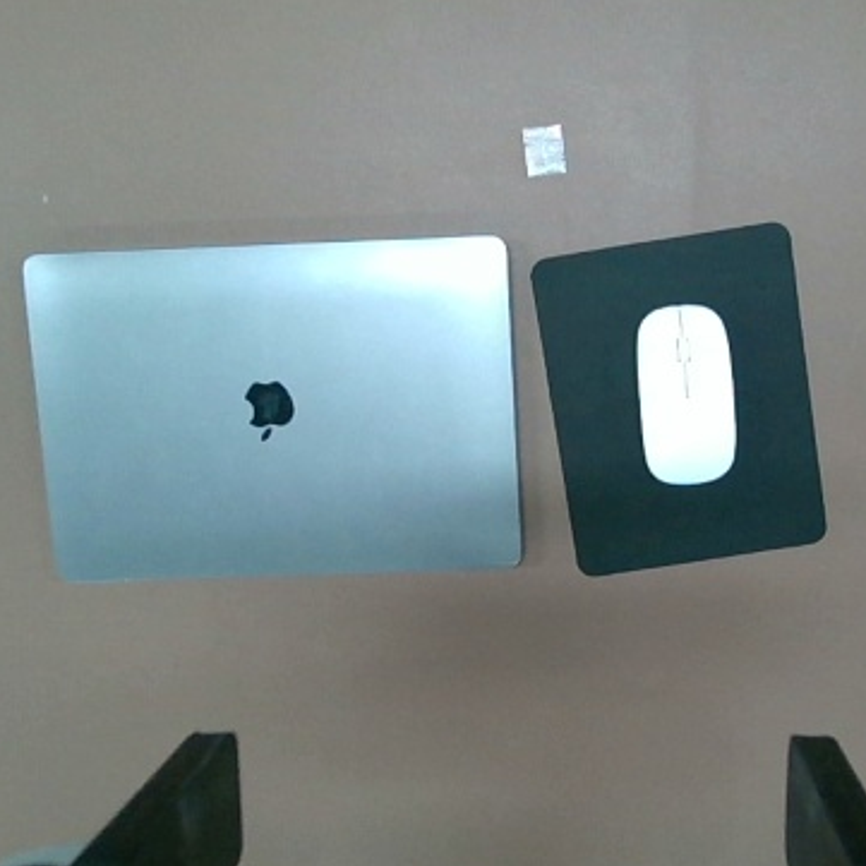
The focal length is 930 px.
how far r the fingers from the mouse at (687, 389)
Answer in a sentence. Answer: The gap is 44.2 cm.
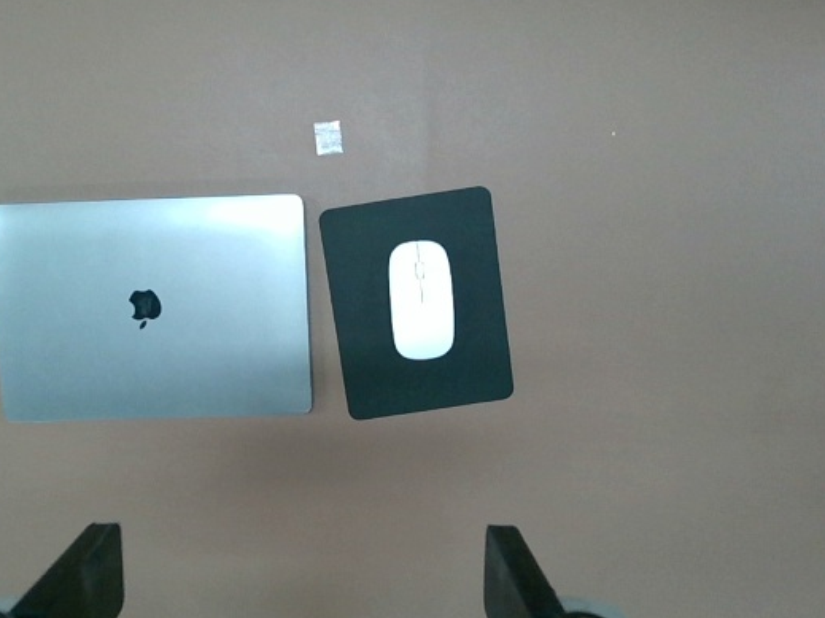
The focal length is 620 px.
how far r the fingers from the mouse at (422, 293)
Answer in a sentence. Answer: The gap is 44.3 cm.
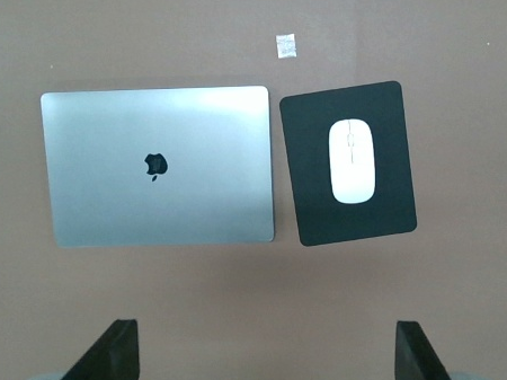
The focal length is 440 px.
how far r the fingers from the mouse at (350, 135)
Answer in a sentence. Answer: The gap is 44.5 cm.
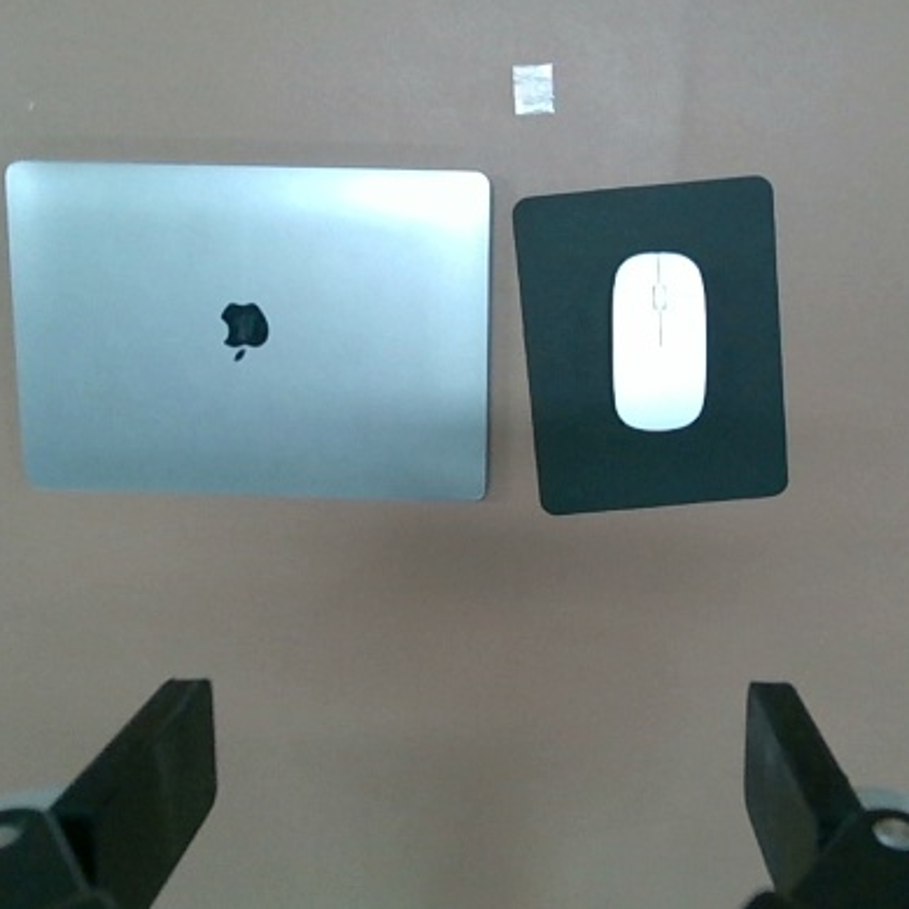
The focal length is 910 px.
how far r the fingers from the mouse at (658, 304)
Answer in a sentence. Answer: The gap is 43.2 cm.
